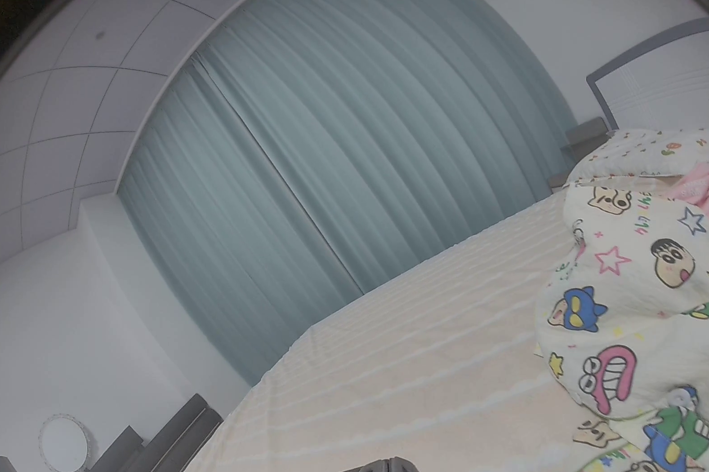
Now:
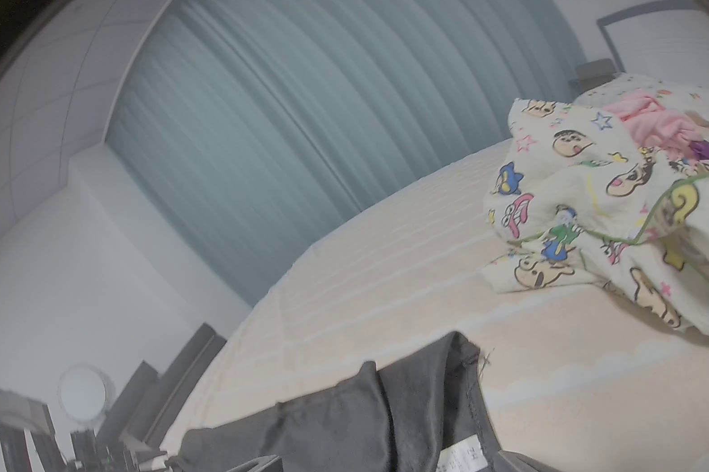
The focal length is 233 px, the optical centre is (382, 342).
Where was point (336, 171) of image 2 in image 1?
[338, 252]
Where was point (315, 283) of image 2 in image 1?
[309, 395]
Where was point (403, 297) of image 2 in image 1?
out of view
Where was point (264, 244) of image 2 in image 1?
[263, 320]
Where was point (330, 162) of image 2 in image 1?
[332, 243]
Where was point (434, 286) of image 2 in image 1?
out of view
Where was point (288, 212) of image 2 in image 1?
[288, 290]
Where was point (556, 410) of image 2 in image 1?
out of view
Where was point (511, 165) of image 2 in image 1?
[589, 290]
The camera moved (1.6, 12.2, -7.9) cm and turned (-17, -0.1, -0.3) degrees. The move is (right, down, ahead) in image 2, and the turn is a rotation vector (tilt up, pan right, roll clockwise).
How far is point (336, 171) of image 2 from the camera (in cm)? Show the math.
Same point in image 1: (338, 252)
Lens distortion: too large to triangulate
Estimated depth ≈ 125.9 cm
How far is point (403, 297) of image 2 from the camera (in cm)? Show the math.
Same point in image 1: out of view, so can't triangulate
Estimated depth ≈ 28.9 cm
